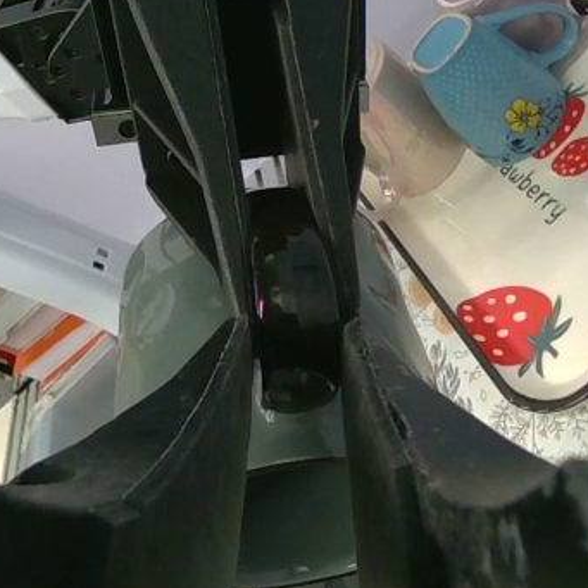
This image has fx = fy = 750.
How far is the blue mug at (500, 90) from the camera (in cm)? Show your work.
True size: about 10.8 cm
Endpoints: (490, 15), (511, 162)
Size in pixels = sqrt((511 - 490)^2 + (162 - 15)^2) = 148 px
Distance from the camera = focal length * true size / size in pixels = 750 * 10.8 / 148 = 54.7 cm
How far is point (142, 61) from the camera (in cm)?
18.6
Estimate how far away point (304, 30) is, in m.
0.16
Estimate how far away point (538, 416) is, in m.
0.46
